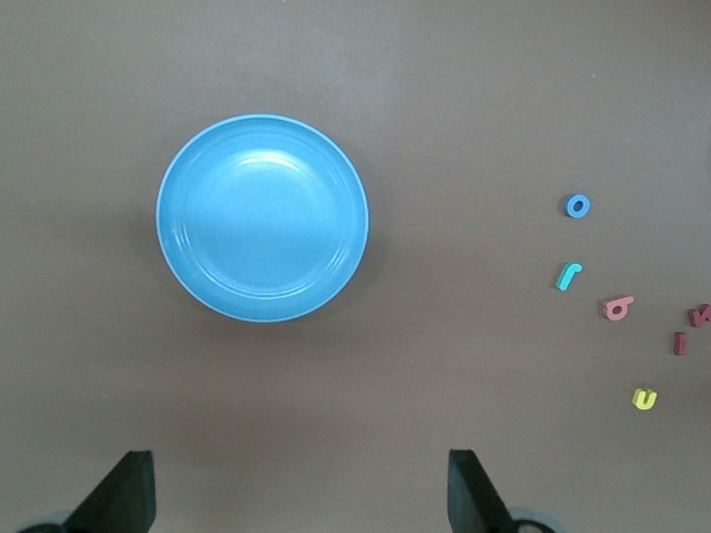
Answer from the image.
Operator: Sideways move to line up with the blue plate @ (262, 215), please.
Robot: Measured left/right from the fingertips, the blue plate sits 2.3 inches to the left.
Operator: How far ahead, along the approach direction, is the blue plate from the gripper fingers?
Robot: The along-axis distance from the fingertips to the blue plate works out to 12.9 inches.
